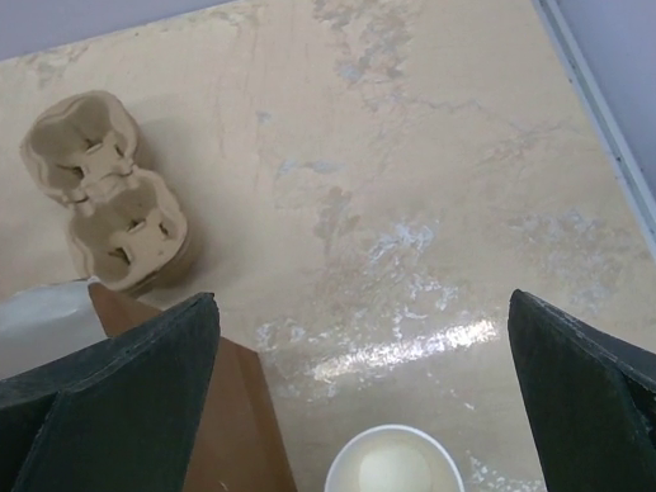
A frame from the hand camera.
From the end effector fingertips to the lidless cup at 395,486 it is 12.7 in.
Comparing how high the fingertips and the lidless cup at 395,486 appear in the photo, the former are higher.
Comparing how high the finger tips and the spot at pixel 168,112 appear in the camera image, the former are lower.
